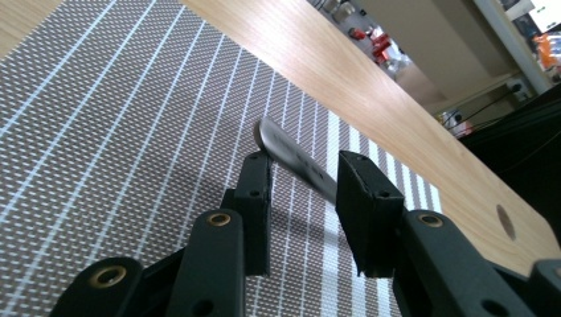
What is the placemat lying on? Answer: The placemat is lying on a light wooden table.
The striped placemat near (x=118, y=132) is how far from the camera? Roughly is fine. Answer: Estimated at 0.11 metres.
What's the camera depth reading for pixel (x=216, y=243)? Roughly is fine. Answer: It's 0.06 metres away.
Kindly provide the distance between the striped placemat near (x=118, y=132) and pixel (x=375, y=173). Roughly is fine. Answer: approx 0.10 metres
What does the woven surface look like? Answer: It is a grey-brown woven surface with white stripes.
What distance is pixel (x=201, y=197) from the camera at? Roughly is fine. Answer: Roughly 0.12 metres.
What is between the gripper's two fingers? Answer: A dark grey metal utensil
